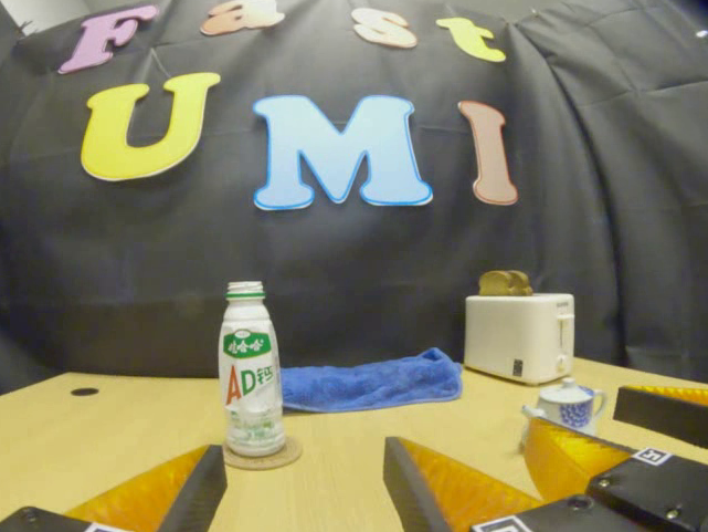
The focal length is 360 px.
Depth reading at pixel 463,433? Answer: approx. 39.4 centimetres
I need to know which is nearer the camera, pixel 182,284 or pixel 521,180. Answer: pixel 182,284
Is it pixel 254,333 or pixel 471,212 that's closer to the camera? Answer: pixel 254,333
